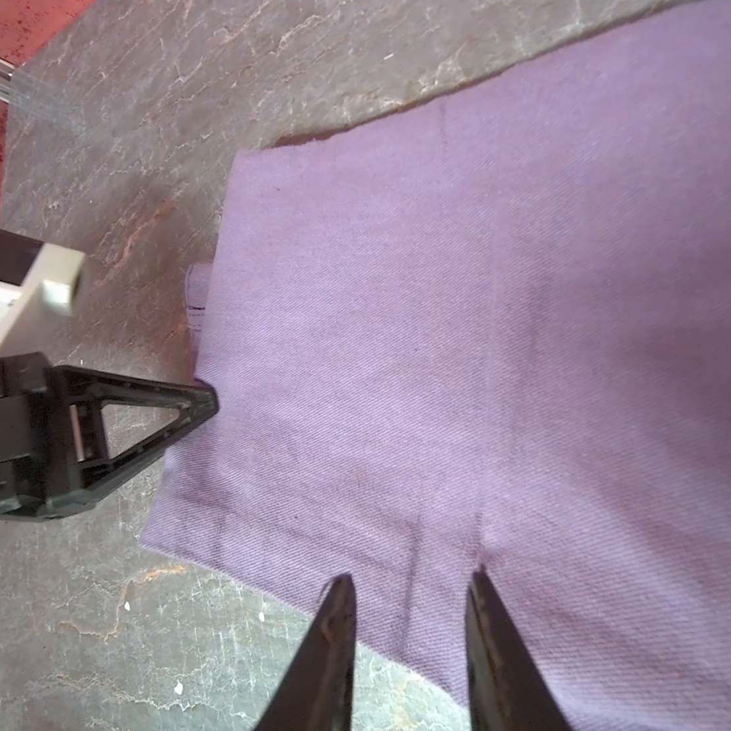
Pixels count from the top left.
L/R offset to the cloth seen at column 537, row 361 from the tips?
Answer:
right 49 millimetres
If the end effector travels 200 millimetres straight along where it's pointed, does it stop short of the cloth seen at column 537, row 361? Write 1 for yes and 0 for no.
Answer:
0
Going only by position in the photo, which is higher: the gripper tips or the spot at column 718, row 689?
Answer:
the gripper tips
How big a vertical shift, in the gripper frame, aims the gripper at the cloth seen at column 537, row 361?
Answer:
up 10 millimetres
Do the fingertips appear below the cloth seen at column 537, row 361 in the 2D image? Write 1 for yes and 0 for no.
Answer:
1
